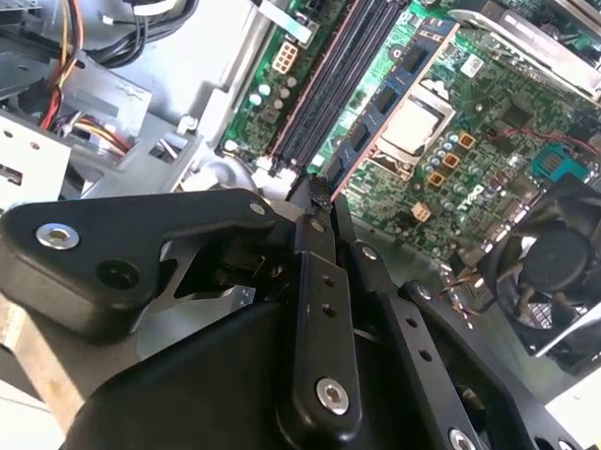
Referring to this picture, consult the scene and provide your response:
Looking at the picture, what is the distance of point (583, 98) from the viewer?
0.742ft

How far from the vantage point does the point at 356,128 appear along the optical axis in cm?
16.0

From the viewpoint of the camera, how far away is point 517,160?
31.8 cm

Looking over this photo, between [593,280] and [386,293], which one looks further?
[593,280]

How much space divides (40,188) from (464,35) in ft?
0.849

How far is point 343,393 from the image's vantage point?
64 millimetres

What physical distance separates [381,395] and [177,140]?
0.277 m

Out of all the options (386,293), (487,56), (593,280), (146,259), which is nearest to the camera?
(146,259)

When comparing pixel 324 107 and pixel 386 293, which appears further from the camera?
pixel 324 107

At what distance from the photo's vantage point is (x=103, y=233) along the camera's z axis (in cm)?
7.6

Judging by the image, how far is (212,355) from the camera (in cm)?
6.8

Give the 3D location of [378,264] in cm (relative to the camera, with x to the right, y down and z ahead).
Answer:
(2.4, 1.2, 12.3)

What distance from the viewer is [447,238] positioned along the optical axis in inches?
14.01

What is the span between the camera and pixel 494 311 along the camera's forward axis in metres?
0.306

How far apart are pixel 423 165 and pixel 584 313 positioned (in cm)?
15.3

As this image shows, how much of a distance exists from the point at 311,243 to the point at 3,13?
254 mm

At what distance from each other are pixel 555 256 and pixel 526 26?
138 mm

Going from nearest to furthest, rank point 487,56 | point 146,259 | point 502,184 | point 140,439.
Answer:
point 140,439
point 146,259
point 487,56
point 502,184

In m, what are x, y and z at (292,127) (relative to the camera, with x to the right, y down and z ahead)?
(-0.006, -0.073, 0.298)

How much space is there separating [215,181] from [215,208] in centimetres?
21.1

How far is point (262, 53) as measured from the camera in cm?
28.2

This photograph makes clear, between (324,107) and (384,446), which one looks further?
(324,107)

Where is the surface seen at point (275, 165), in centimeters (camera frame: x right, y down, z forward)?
(-1.9, -4.5, 30.4)
